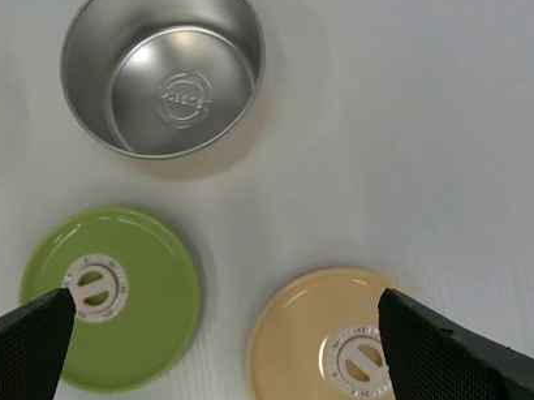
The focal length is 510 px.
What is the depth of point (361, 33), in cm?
33.6
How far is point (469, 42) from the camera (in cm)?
32.8
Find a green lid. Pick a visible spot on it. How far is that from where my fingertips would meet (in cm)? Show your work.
Where the fingertips would meet: pixel (221, 297), depth ≈ 14.9 cm
Green lid: pixel (128, 272), depth ≈ 31.9 cm
Ahead = object depth - fingertip depth = 31.9 - 14.9 = 17.0 cm
Right of the fingertips ≈ -6.3 cm
Down from the fingertips ≈ 0.8 cm
Straight-line distance = sqrt(ahead^2 + right^2 + down^2) = sqrt(17.0^2 + (-6.3)^2 + 0.8^2) = 18.1 cm
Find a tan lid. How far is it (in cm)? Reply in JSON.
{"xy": [319, 383], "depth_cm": 30.1}
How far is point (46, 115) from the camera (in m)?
0.349
